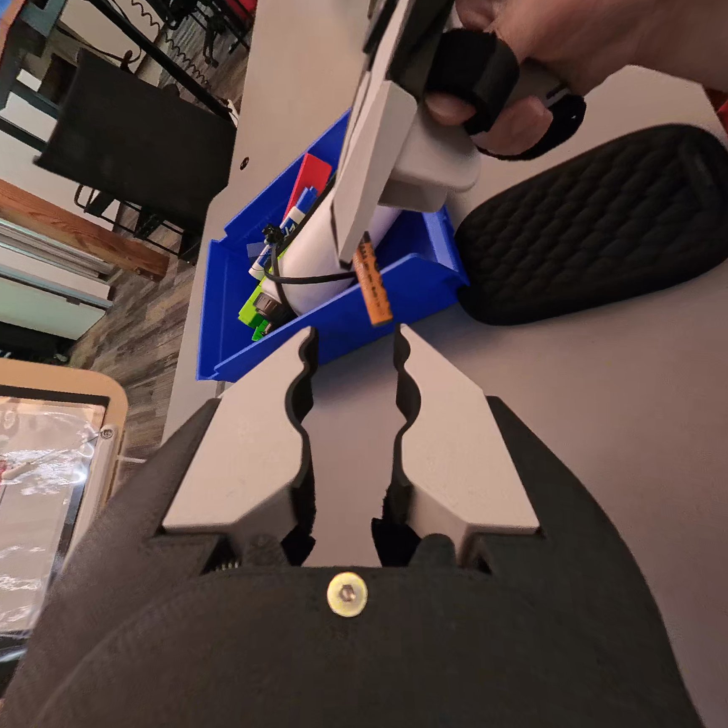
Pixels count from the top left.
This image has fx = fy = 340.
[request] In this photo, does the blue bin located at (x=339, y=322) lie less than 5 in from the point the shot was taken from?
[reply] no
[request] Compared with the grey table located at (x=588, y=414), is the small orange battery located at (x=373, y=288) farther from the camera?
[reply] no
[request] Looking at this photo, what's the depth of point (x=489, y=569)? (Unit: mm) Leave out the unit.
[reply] 58
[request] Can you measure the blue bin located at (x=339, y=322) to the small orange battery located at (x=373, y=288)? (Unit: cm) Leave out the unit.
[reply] 16.5
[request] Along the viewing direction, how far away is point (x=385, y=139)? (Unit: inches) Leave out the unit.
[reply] 5.0
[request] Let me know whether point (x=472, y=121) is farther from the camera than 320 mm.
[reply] no
